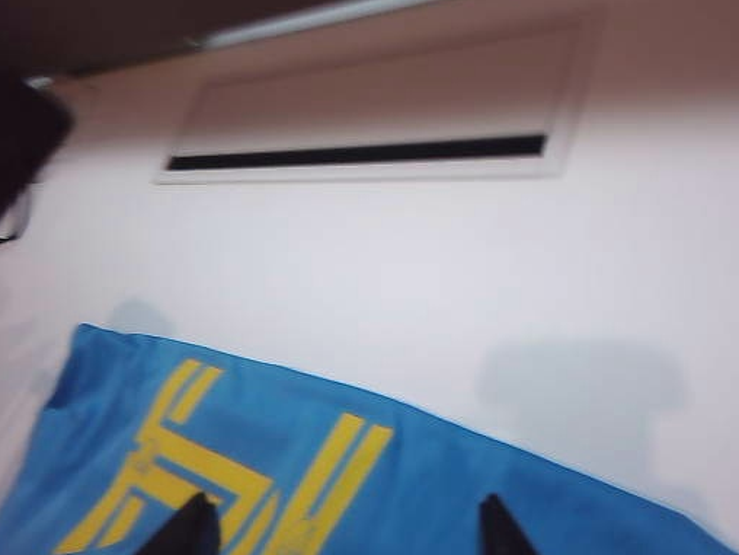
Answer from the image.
| farther from lens, the spot at column 515, row 536 or the spot at column 376, row 174 | The spot at column 376, row 174. |
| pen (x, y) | Can't see any pen. |
| the jersey at column 377, row 512 distance from lens | 0.309 meters. |
| the spot at column 354, row 455 range from camera | 0.336 meters. |
